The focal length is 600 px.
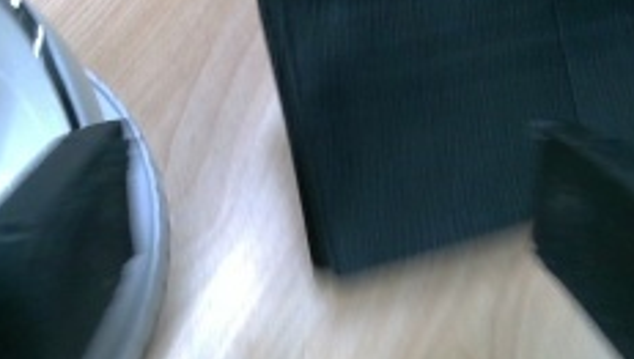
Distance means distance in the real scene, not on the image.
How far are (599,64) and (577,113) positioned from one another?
0.061ft

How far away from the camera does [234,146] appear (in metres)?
0.221

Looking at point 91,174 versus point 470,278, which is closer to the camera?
point 91,174

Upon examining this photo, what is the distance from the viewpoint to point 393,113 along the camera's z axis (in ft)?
0.623

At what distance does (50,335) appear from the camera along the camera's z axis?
0.225 ft

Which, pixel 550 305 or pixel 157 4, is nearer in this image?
pixel 550 305

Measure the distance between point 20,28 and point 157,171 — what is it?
8.5cm

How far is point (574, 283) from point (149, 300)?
0.133 meters

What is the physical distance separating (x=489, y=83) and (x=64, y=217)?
15.6 centimetres

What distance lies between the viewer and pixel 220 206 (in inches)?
8.38

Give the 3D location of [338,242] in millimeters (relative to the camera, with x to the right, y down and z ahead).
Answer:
(6, 19, 190)

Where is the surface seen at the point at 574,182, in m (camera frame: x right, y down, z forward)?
(0.038, 0.000, 0.093)

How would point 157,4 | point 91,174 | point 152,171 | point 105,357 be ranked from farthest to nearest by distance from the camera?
1. point 157,4
2. point 152,171
3. point 105,357
4. point 91,174

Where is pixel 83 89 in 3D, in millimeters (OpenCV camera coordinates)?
(-57, -22, 140)

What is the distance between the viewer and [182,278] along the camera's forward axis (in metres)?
0.203

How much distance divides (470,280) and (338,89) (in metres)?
0.080

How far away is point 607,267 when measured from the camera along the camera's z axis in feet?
0.287

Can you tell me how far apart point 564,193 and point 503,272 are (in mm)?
121

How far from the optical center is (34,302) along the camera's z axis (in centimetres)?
6.6

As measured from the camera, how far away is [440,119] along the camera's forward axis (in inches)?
7.61

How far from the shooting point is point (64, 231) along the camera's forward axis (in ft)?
0.236

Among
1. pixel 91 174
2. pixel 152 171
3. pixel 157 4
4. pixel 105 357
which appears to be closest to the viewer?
pixel 91 174

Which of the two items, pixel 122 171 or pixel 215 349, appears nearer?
pixel 122 171
